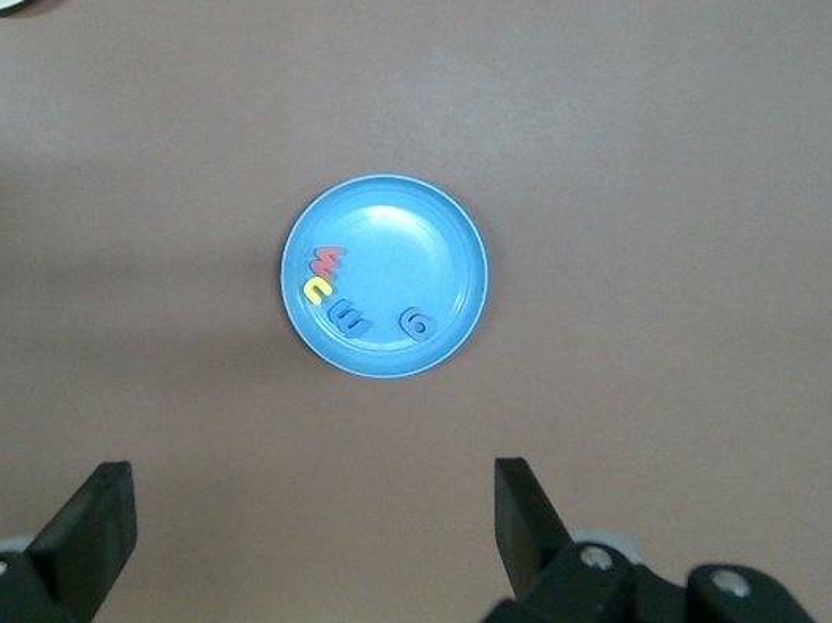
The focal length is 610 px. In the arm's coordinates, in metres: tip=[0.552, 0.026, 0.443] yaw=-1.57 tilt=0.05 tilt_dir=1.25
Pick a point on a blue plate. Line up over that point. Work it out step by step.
Blue plate: pixel (381, 258)
Where the gripper would land: (360, 261)
Error right in the image ≈ 0.021 m
Error up in the image ≈ 0.002 m
Image right, in the arm's axes = (cos(yaw), sin(yaw)) = (cos(-1.57), sin(-1.57)) = (0.001, -1.000)
Image up, in the arm's axes = (-sin(yaw), cos(yaw)) = (1.000, 0.001)
Move = error right · image right + error up · image up = 0.021 · (0.001, -1.000) + 0.002 · (1.000, 0.001) = (0.002, -0.021) m
Goal = tip + move = (0.552, 0.026) + (0.002, -0.021) = (0.554, 0.005) m
Distance to move = √(0.002² + (-0.021)²) = 0.021 m
Lined up to begin with (within 0.02 m)? 0.021 ≥ 0.02, so no
